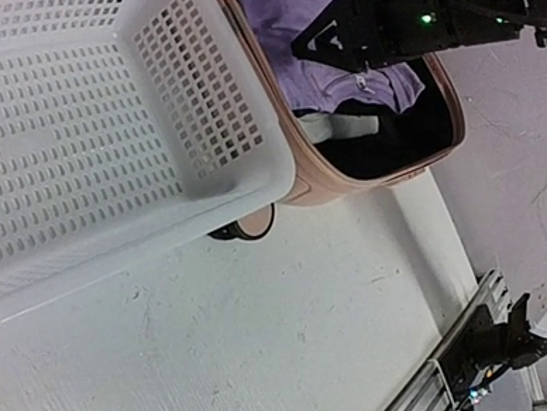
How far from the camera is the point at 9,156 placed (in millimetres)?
345

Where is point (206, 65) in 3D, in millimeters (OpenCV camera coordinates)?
(-59, -127, 422)

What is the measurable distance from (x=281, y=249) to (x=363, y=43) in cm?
23.4

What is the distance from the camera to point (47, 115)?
1.244 feet

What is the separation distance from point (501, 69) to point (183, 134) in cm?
55.9

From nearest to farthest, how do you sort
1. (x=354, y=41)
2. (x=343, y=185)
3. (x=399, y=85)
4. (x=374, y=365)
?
(x=354, y=41), (x=343, y=185), (x=374, y=365), (x=399, y=85)

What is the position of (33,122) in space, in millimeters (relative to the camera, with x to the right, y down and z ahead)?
(-202, -72, 369)

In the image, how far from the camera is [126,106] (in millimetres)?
436

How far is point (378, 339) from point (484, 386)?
0.747ft

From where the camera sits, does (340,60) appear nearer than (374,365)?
Yes

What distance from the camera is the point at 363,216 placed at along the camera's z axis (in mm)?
631

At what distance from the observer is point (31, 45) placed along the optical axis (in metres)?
0.387

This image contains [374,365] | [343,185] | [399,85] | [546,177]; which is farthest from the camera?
[546,177]

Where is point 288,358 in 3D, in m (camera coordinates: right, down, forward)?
(0.016, 0.153, 0.470)

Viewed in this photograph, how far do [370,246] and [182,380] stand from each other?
1.063 feet

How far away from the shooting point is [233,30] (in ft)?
1.366

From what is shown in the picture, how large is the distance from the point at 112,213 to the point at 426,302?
474 mm

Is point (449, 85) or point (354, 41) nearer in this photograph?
point (354, 41)

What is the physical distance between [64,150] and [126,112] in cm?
7.7

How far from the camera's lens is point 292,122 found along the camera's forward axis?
41.3 cm

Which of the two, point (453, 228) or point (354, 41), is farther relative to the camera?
point (453, 228)

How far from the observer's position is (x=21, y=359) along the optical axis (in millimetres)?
305

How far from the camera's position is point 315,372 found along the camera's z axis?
1.597 ft
